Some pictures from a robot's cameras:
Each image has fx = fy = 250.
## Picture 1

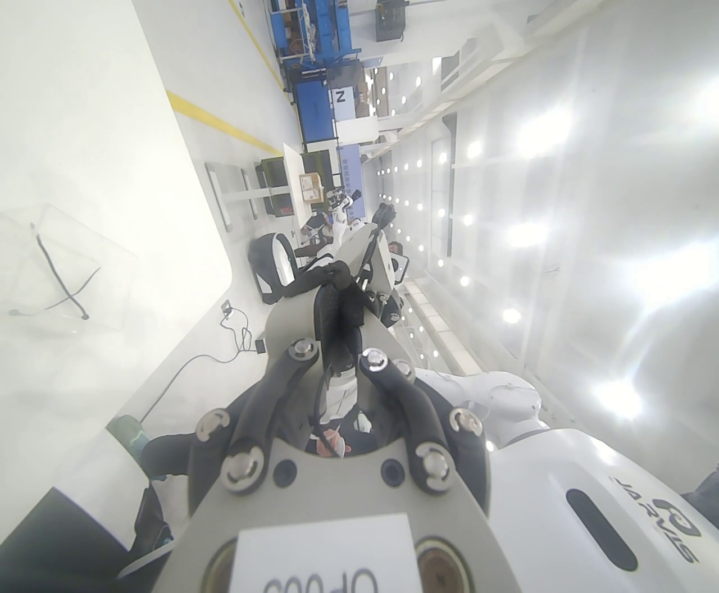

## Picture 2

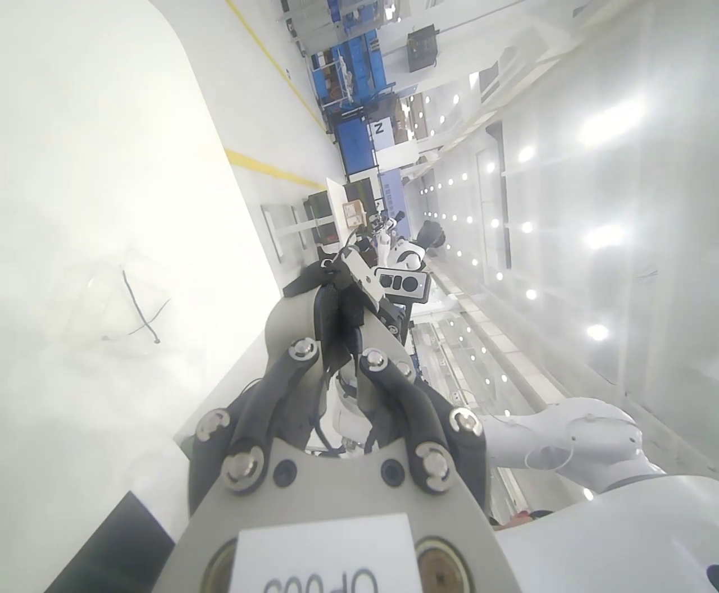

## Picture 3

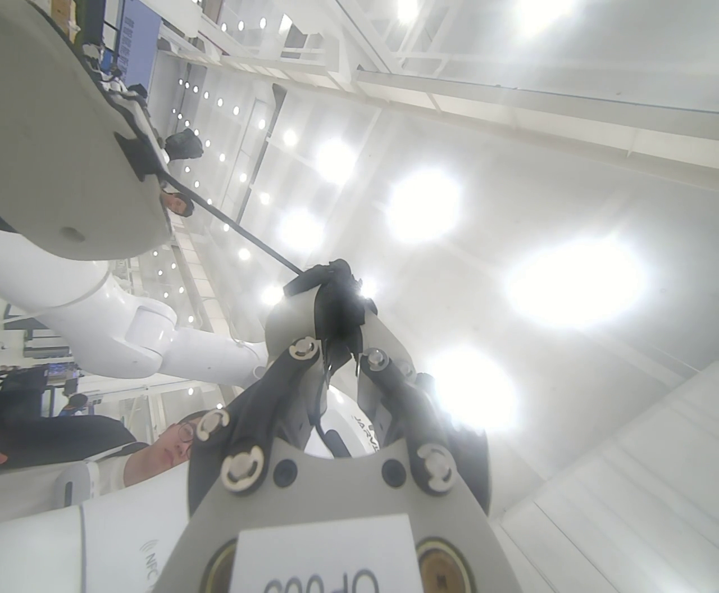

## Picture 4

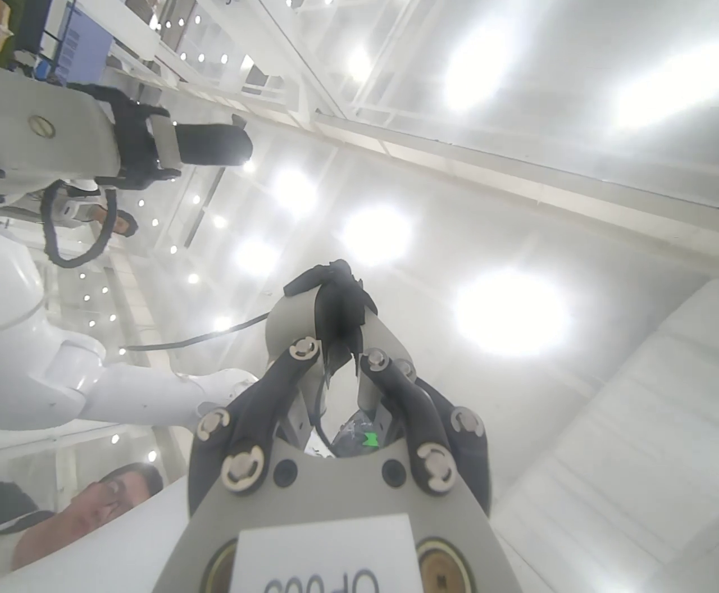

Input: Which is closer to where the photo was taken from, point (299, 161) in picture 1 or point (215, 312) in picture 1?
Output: point (215, 312) in picture 1
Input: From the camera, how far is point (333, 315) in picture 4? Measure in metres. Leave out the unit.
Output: 0.12
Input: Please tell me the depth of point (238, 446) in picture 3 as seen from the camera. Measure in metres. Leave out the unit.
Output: 0.06
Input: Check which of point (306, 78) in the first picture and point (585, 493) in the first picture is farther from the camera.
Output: point (306, 78) in the first picture
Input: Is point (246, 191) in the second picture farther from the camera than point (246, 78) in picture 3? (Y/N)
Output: N
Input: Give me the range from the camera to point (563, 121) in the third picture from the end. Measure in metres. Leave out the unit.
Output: 3.93
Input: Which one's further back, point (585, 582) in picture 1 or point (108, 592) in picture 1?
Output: point (108, 592) in picture 1
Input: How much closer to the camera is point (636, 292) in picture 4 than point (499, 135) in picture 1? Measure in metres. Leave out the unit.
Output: 0.73
